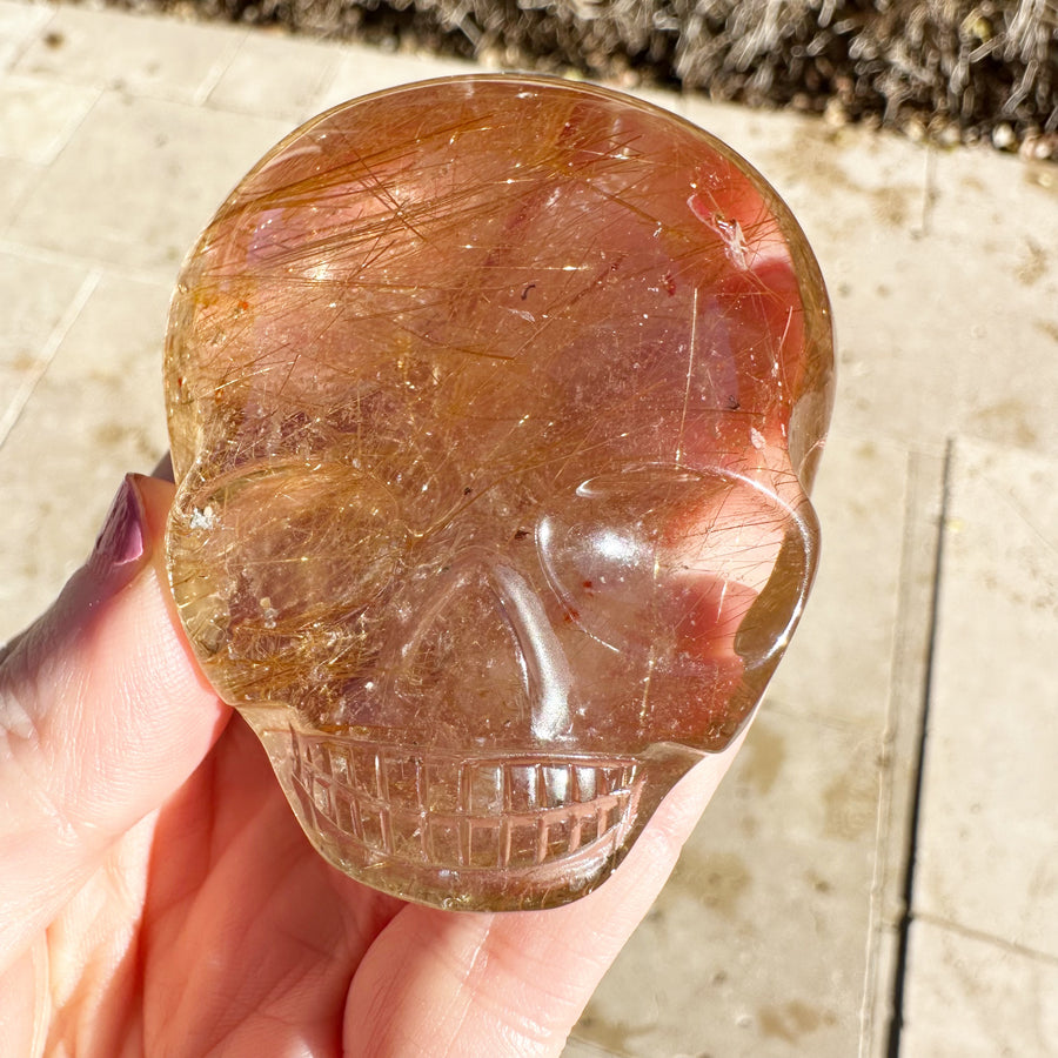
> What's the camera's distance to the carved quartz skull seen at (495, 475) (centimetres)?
14.8 cm or so.
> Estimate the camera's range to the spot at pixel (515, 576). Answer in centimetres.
The camera is 14.8 cm from the spot at pixel (515, 576).
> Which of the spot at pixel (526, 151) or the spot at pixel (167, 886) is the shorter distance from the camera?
The spot at pixel (526, 151) is the nearer one.
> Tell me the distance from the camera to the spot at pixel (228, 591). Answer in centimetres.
Its depth is about 15.3 cm.
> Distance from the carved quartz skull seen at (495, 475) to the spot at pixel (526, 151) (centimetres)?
It comes to 3.1 cm.
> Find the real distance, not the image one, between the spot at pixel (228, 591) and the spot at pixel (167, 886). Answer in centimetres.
Roughly 5.4 cm in a straight line.
